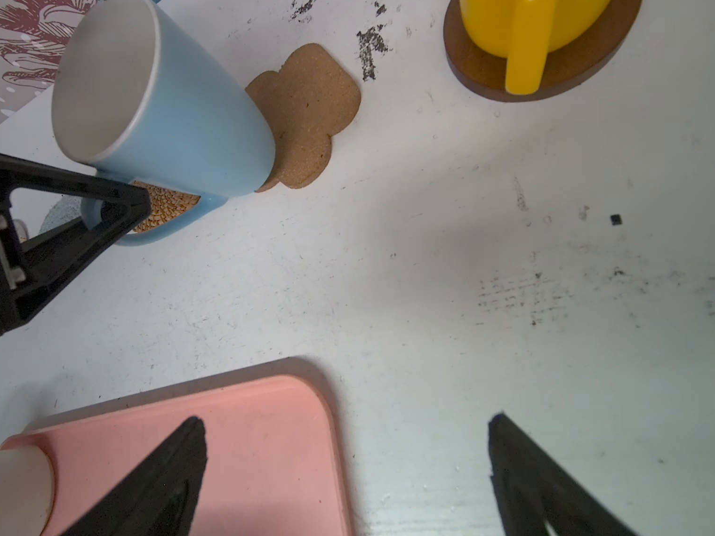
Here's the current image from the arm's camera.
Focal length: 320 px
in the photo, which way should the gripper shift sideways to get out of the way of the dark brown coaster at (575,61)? left
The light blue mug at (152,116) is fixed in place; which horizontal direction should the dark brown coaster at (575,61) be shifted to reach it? left
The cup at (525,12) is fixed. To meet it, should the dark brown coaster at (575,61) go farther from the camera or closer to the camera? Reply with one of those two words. closer
